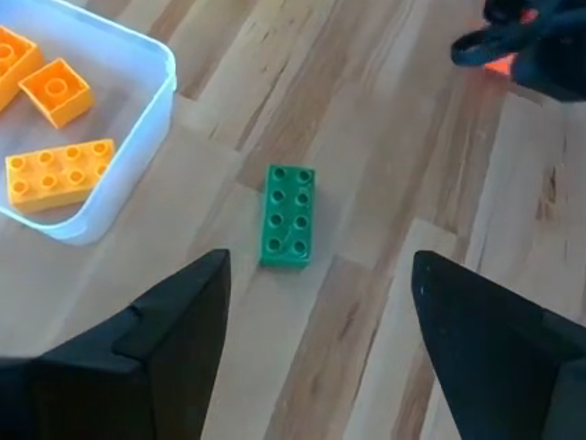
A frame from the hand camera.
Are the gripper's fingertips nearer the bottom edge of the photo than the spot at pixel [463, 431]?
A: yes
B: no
B: no
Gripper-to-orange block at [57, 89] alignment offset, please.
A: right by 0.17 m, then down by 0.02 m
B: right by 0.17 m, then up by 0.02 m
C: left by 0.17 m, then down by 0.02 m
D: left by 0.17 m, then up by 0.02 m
D: left by 0.17 m, then up by 0.02 m
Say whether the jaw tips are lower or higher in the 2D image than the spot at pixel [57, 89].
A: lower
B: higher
A: lower
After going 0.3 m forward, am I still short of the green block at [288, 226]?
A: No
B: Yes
A: No
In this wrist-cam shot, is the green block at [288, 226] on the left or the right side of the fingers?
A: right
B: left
B: left
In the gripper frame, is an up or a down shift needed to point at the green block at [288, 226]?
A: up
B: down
B: down
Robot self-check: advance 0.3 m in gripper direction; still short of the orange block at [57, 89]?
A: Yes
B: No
B: No
